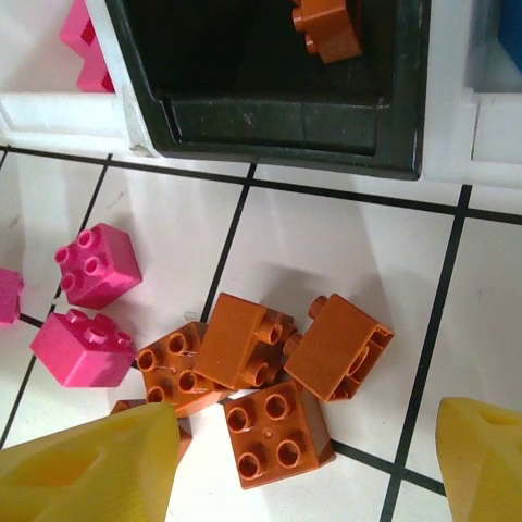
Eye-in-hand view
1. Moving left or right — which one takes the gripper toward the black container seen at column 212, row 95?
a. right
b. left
b. left
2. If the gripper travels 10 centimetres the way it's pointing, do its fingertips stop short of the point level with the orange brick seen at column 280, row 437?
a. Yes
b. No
b. No
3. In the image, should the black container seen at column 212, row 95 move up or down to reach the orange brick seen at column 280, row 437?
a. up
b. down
b. down
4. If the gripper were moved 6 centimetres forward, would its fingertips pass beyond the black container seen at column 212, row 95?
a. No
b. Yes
a. No
